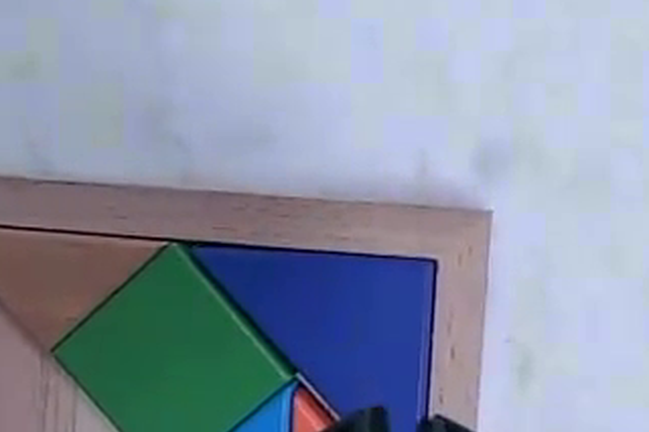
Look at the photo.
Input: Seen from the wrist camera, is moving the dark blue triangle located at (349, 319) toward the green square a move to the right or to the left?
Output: left
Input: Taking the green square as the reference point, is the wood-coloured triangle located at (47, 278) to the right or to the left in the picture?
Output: left
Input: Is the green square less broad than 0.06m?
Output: yes
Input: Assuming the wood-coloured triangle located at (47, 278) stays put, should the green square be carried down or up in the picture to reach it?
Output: up
